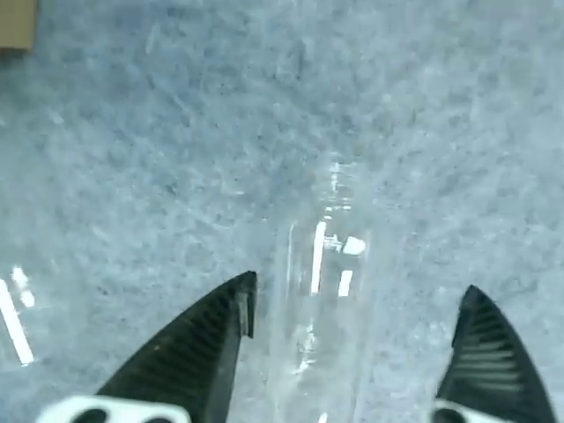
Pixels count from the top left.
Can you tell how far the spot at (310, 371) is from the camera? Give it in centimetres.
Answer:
19.0
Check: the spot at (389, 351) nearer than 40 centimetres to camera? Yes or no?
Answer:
yes
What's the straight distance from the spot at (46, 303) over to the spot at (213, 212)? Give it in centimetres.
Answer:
8.8
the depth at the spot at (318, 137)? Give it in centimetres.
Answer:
15.1
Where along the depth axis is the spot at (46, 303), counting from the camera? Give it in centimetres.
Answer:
17.6
